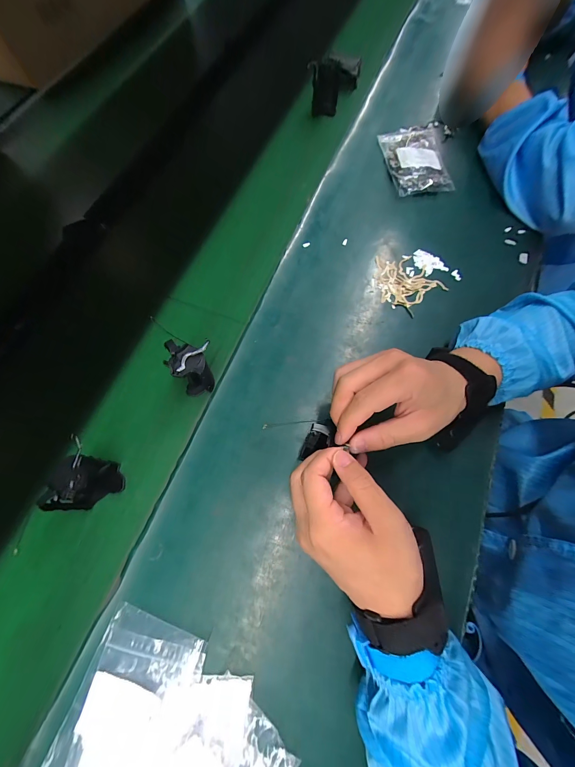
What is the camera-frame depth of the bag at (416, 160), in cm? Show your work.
Opposite edges: (409, 127), (422, 194)
Real size across the view: about 11.4 cm
Size in pixels = sqrt((422 - 409)^2 + (194 - 127)^2) = 68 px
Focal length: about 290 px
Depth = focal length * real size / size in pixels = 290 * 11.4 / 68 = 48.6 cm
